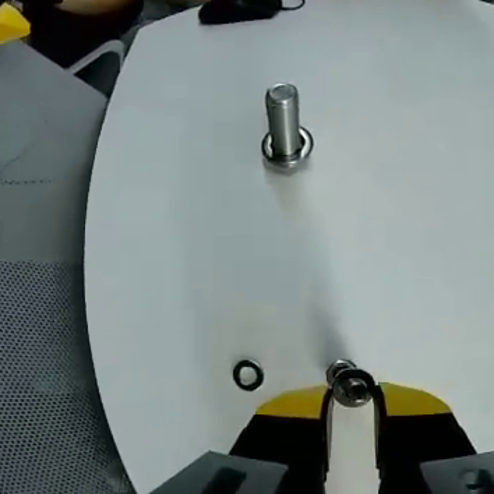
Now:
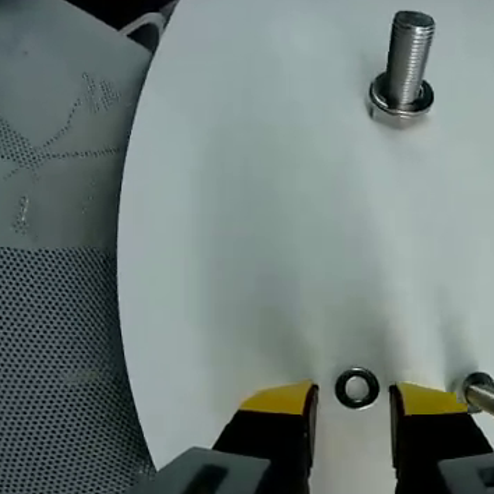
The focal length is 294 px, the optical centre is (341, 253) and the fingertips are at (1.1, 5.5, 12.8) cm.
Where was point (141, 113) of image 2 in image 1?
[100, 154]
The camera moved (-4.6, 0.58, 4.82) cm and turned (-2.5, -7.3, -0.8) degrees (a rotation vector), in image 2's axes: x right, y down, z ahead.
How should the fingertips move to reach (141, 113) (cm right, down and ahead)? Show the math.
In image 1: (100, 154)
Lens distortion: too large to triangulate
Estimated depth ≈ 17.4 cm
Right of the camera ≈ -16.0 cm
Down from the camera ≈ -11.1 cm
From the fingertips = (right, down, depth) - fingertips = (-16.0, -11.1, 17.4) - (1.1, 5.5, 12.8) = (-17.1, -16.6, 4.6) cm
Between the fingers? no
